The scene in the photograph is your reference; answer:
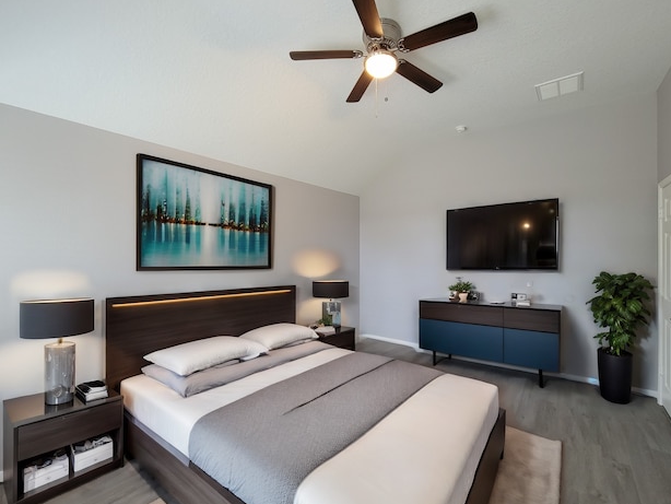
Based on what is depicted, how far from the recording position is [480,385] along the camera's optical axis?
2246mm

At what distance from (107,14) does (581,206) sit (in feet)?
15.1

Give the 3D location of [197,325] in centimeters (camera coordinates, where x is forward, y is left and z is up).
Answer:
(304, 134, -71)

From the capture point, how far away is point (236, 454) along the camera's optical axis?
58.6 inches

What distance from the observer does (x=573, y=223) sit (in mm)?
3646

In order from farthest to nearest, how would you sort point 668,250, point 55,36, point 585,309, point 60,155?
point 585,309 > point 668,250 > point 60,155 > point 55,36

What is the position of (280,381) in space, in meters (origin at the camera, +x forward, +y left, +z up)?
(2.32, 0.41, -0.95)

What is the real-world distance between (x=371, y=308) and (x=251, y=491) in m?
4.10

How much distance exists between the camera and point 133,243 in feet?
8.90

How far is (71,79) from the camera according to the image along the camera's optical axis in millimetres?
2144

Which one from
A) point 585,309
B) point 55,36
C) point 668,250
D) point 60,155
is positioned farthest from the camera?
point 585,309

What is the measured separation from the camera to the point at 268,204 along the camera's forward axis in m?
3.83

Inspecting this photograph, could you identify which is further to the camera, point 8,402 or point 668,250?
point 668,250

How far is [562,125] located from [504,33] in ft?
6.41

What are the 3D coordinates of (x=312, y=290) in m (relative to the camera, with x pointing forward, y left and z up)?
(4.38, 0.33, -0.53)

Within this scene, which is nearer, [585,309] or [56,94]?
[56,94]

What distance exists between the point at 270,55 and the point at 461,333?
11.8ft

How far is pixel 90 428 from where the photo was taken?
6.69 feet

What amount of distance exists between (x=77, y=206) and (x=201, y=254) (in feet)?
3.54

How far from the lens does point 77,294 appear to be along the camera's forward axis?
7.83ft

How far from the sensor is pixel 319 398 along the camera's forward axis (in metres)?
1.99

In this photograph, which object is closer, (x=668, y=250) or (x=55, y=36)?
(x=55, y=36)

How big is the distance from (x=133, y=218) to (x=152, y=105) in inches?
37.3
